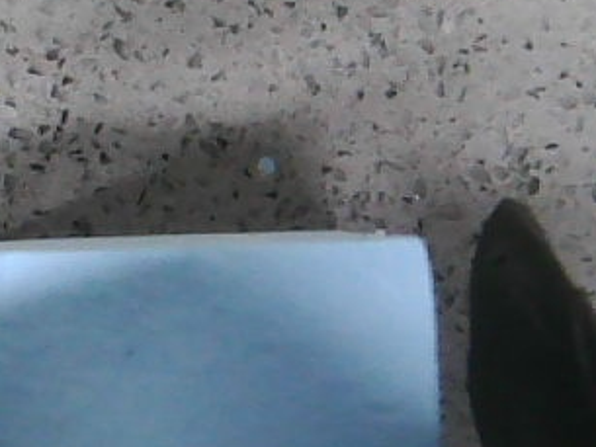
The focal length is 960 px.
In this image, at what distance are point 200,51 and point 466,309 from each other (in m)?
0.060

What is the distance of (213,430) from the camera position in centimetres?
9.6

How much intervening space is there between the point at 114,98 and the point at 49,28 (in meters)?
0.016

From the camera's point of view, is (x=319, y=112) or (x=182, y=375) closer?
(x=182, y=375)

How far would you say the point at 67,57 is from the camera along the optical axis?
6.02 inches

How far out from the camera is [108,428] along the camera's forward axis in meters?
0.095

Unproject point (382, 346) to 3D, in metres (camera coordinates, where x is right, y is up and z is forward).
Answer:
(0.008, -0.012, 0.098)

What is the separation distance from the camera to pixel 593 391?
93 millimetres

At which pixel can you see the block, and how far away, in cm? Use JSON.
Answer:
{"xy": [139, 432], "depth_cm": 9.6}

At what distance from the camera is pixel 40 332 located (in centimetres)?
9.5

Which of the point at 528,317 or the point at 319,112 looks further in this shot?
the point at 319,112

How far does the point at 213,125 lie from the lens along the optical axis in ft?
0.510

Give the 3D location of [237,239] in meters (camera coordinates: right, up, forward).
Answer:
(-0.006, -0.002, 0.100)

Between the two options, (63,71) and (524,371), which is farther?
(63,71)

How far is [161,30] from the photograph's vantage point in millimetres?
155

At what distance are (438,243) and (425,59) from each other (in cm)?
3.0

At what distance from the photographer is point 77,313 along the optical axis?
9.5cm

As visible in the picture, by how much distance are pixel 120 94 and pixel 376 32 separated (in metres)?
0.044
